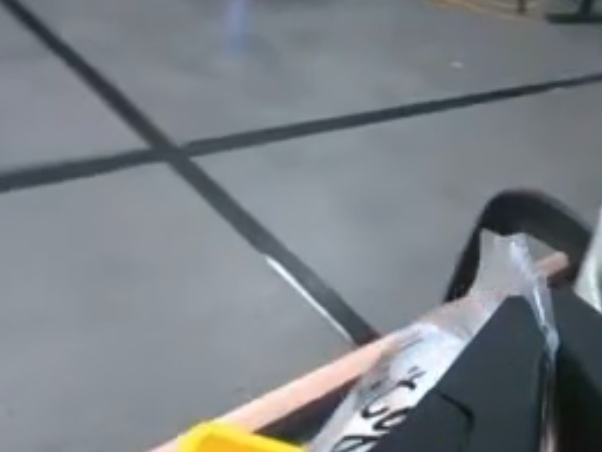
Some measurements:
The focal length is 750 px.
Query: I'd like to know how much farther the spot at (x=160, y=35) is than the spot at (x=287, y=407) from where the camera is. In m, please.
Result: 2.46 m
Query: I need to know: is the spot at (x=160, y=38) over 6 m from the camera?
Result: No
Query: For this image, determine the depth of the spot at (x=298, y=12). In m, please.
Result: 3.35 m
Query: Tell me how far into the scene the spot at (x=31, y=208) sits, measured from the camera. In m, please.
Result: 1.86 m
